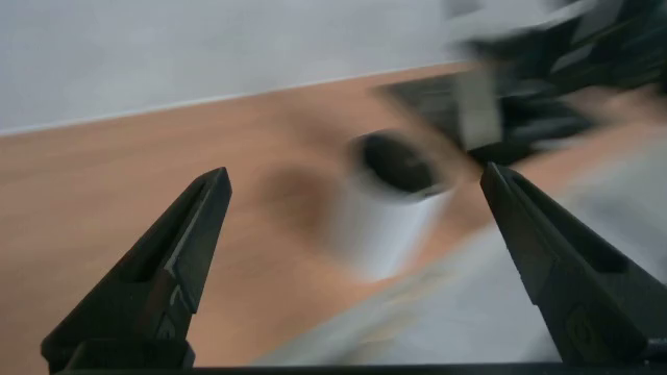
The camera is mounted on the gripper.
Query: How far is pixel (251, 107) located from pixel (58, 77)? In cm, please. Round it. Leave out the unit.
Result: 38
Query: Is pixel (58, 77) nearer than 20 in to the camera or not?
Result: No
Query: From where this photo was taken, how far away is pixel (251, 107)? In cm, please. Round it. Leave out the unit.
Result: 83
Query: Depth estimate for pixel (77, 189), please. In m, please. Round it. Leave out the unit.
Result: 0.57
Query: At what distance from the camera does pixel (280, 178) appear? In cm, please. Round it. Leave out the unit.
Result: 69
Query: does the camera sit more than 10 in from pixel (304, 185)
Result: Yes
